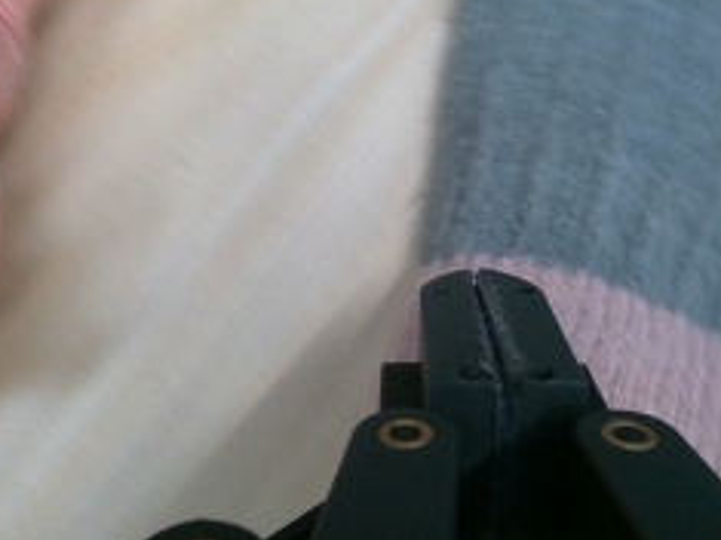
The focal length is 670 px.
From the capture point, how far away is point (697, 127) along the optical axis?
0.14m

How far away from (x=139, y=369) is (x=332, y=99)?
0.07 metres

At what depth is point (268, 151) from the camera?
13.8cm

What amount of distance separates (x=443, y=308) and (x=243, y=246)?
5.1 cm

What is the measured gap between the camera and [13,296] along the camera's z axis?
0.13m

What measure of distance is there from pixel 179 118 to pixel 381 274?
5.3 centimetres

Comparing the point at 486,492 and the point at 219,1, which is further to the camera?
the point at 219,1

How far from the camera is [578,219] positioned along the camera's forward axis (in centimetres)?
13.5

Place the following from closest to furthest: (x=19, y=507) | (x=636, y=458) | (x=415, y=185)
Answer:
1. (x=636, y=458)
2. (x=19, y=507)
3. (x=415, y=185)

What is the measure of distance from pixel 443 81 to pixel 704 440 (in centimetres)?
9.1

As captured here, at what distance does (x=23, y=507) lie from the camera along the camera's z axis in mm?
115

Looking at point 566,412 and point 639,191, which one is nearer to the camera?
point 566,412

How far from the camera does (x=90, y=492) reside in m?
0.12

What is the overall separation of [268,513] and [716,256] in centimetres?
10.3

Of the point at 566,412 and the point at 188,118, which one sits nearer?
the point at 566,412

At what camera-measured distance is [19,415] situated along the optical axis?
12.0 centimetres

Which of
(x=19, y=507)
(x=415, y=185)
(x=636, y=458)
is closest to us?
(x=636, y=458)

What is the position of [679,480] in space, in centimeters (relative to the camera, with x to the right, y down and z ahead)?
(3.1, 2.0, 6.1)

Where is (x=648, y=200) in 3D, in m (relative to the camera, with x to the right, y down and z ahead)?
(0.062, -0.015, 0.137)

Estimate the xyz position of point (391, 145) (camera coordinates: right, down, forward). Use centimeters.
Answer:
(0.7, -2.6, 14.0)

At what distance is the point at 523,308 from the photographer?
9.3 centimetres

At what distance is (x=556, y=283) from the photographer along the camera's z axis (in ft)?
0.43
